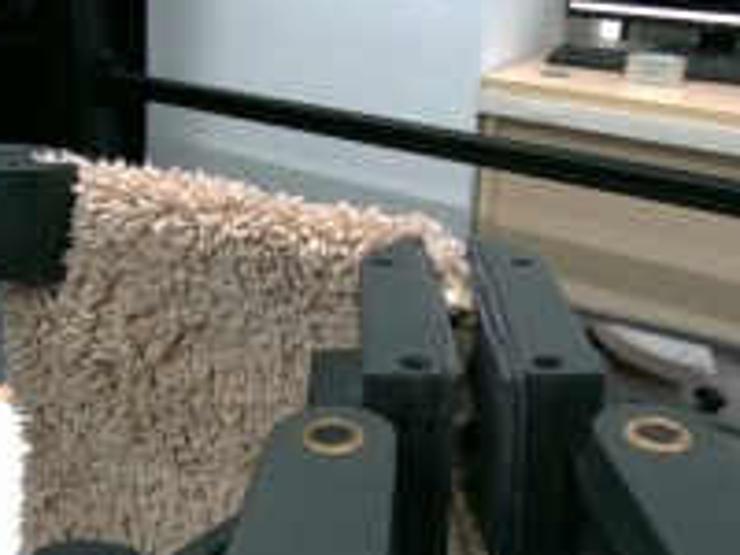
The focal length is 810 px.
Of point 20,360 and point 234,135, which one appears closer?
point 20,360

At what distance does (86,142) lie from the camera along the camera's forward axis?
159.7cm

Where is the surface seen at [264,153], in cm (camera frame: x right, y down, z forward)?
(-23.2, -27.4, 177.0)

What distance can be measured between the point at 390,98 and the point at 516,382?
1.51 m

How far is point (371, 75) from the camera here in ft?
5.07

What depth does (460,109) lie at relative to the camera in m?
1.48

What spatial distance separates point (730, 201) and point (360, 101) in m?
0.80

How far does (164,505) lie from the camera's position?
0.565ft

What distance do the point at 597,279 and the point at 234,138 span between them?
847 millimetres

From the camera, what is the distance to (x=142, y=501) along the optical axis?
0.570 feet

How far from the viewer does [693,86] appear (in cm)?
141.0

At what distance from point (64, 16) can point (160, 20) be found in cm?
30.4

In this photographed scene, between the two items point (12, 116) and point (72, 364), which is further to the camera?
point (12, 116)

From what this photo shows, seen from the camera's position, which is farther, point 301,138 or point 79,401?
point 301,138

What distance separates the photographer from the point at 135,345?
0.16 metres

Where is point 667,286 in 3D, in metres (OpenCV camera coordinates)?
(0.530, 0.016, 1.428)

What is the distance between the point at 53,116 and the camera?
5.552 feet

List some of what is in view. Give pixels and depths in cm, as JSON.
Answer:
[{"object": "towel", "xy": [190, 349], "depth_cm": 16.1}]
